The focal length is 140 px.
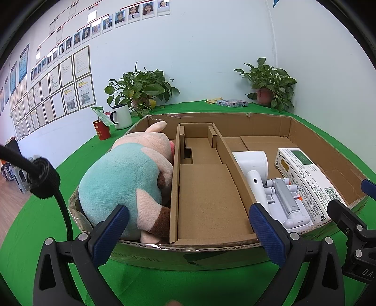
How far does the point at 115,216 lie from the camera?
0.287ft

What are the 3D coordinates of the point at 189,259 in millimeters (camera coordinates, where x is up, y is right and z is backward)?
(-77, 1, -96)

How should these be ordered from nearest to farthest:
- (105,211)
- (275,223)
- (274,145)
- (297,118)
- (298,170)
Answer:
(275,223)
(105,211)
(298,170)
(274,145)
(297,118)

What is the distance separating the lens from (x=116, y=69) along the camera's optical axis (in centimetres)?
93.7

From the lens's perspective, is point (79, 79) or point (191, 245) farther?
point (79, 79)

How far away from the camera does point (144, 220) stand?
10.6 centimetres

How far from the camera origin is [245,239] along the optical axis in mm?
89

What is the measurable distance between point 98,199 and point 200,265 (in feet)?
0.360

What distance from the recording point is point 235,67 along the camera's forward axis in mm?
917

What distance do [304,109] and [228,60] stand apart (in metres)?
0.673

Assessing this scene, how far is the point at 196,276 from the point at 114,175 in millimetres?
133

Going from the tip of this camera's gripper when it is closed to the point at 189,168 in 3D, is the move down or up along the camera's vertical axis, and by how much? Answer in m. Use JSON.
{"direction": "up", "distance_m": 0.027}

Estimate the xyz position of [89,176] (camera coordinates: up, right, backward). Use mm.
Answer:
(-13, -94, -115)

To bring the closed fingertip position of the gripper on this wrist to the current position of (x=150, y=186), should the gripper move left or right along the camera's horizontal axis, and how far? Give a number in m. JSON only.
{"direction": "left", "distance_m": 0.034}

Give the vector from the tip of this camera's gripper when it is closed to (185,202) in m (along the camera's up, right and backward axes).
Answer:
(-0.006, -0.002, -0.016)

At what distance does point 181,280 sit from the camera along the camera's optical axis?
4.57 inches

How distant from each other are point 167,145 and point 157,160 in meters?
0.052

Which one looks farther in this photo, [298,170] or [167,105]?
[167,105]

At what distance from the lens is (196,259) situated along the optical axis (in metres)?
0.097

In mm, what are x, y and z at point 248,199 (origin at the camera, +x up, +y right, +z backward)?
(-37, 60, -131)

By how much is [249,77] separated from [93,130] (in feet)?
4.897

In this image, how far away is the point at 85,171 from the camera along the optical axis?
0.321 meters

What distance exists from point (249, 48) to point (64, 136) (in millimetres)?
2125

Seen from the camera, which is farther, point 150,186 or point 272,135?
point 272,135

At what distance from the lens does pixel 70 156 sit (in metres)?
0.432

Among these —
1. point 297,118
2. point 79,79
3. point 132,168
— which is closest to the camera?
point 132,168

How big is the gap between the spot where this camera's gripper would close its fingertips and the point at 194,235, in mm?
33
